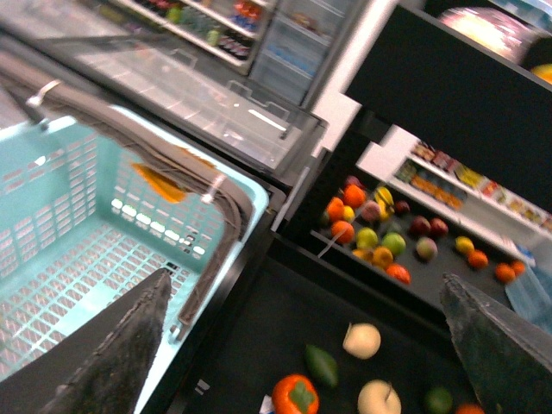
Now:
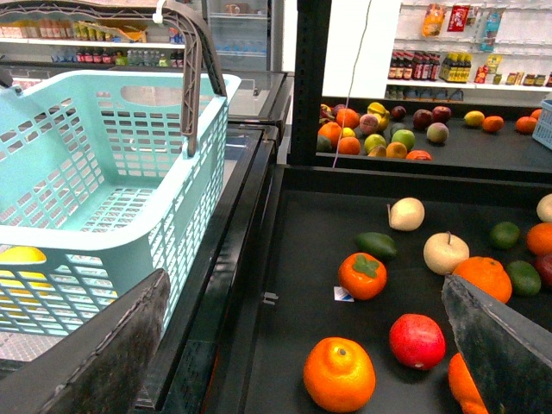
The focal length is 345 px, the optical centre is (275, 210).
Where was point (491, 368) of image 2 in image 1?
on the gripper
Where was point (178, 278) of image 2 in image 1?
hidden
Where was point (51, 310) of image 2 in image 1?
out of view
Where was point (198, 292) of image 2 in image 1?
hidden
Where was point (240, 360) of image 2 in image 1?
out of view
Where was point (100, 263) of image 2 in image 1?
out of view
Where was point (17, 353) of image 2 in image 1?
out of view
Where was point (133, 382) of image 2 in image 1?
on the gripper
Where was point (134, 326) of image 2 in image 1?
on the gripper
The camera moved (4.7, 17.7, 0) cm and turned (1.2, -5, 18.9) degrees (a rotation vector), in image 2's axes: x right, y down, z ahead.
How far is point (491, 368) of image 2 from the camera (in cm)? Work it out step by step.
Same point in image 1: it moves with the camera, so can't triangulate
Depth ≈ 8.2 cm
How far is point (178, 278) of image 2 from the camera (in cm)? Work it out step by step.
Same point in image 1: hidden, so can't triangulate
Depth ≈ 39.2 cm
